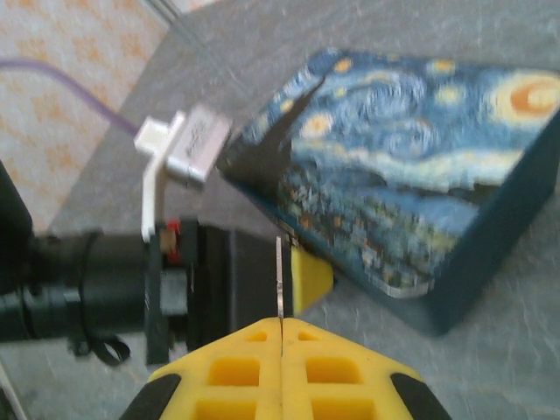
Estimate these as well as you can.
front-most of the spot at pixel [183, 361], the box at [411, 175] ... the spot at pixel [183, 361]
front-most of the spot at pixel [141, 105], the spot at pixel [170, 185] ... the spot at pixel [170, 185]
dist the box at [411, 175] to the spot at pixel [104, 250] ... 15.7 centimeters
measured distance the spot at pixel [151, 50] to the spot at pixel [170, 185] ... 48.6 centimeters
